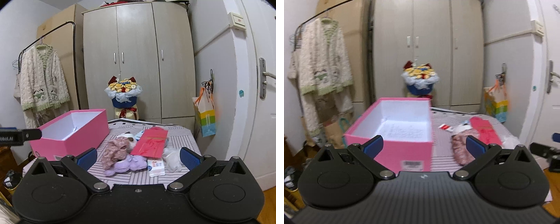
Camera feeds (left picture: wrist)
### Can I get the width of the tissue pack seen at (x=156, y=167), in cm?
Approximately 4.4cm.

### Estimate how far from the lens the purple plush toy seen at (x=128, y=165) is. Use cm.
Approximately 32.2cm.

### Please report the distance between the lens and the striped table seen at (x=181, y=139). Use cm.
Approximately 49.8cm.

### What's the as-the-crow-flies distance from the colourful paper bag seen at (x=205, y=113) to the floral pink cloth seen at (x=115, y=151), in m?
Approximately 0.644m.

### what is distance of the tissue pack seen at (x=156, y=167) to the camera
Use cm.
Approximately 31.5cm.

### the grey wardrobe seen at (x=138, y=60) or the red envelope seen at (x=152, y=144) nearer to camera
The red envelope.

